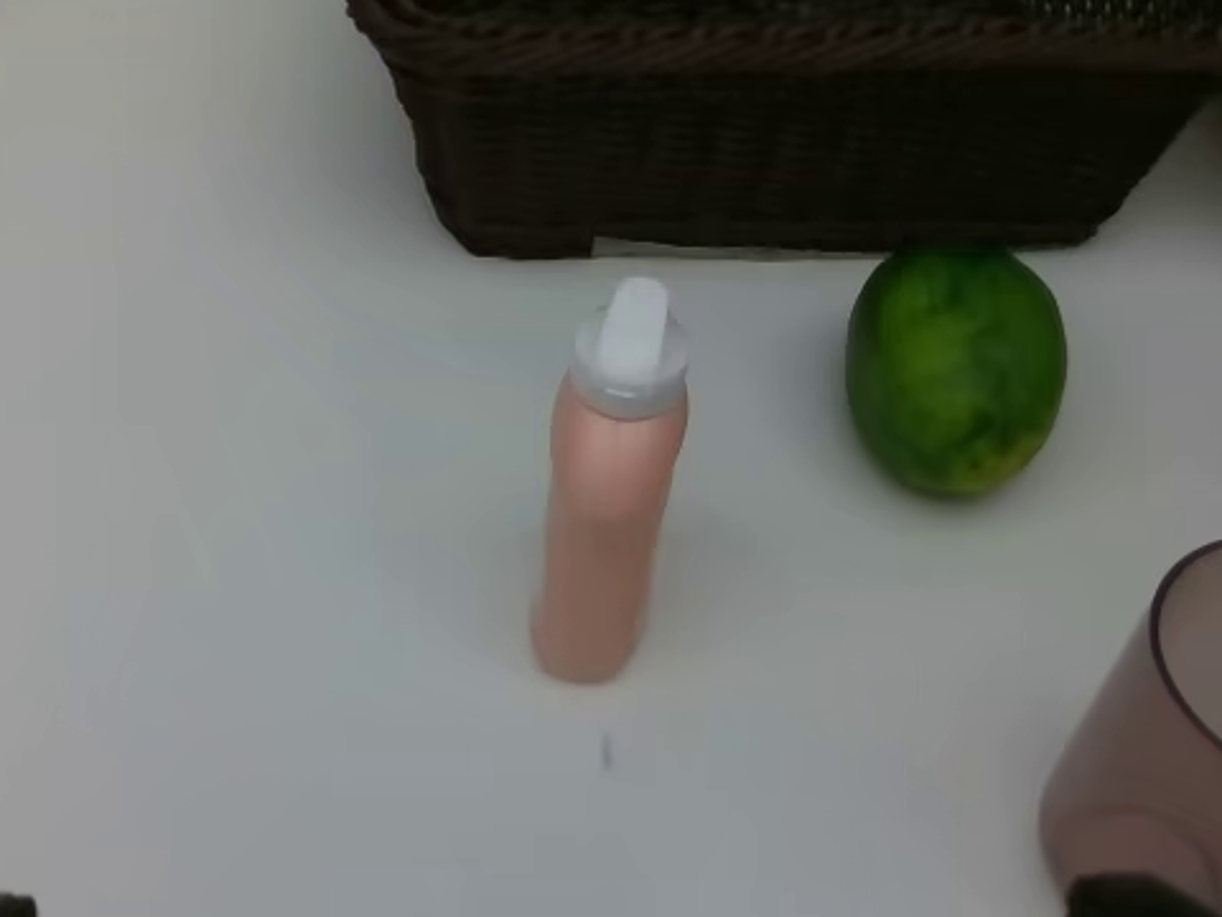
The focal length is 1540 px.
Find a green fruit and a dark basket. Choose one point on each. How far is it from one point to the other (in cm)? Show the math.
Green fruit: at (955, 357), depth ≈ 44.3 cm
Dark basket: at (683, 90), depth ≈ 46.9 cm
Offset in the image plane ≈ 11.3 cm
Depth offset = 46.9 - 44.3 = 2.6 cm
Distance = √(offset in the image plane² + depth offset²) = √(11.3² + 2.6²) = 11.6 cm
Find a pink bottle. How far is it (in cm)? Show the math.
Pixel: (622, 401)
Opposite edges: (554, 468), (669, 493)
Size in the image = √((669 - 554)² + (493 - 468)²) = 118 px
Physical size ≈ 2.9 cm
Distance = focal length × physical size / size in the image = 1540 × 2.9 / 118 = 37.8 cm
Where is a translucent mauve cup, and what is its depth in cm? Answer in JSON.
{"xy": [1182, 778], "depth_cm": 33.0}
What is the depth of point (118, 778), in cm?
40.8
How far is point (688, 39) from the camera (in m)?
0.454
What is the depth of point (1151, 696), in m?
0.332
